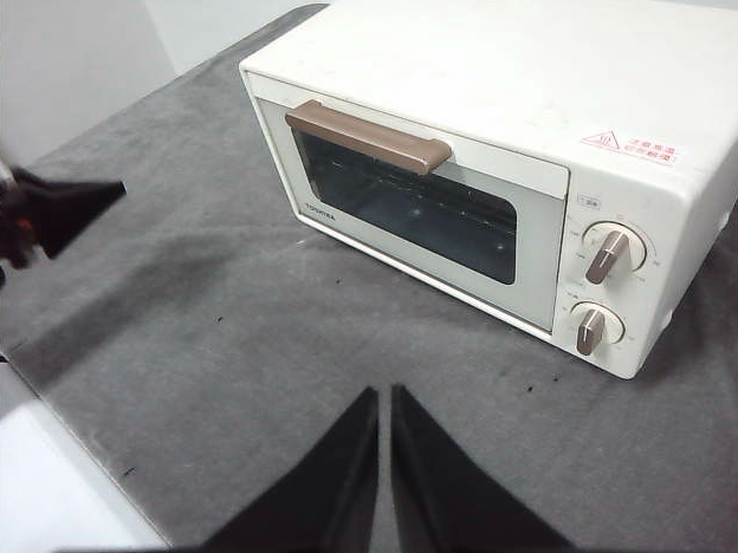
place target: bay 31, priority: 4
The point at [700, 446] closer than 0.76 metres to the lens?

Yes

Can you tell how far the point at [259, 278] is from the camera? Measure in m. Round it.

It's 0.56 metres away.

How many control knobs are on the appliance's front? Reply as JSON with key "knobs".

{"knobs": 2}

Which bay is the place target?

Bay 31

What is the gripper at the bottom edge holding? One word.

Nothing

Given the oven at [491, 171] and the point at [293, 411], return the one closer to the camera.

Closer: the oven at [491, 171]

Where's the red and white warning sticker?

It's on top of the white toaster oven, near the front edge on the control side.

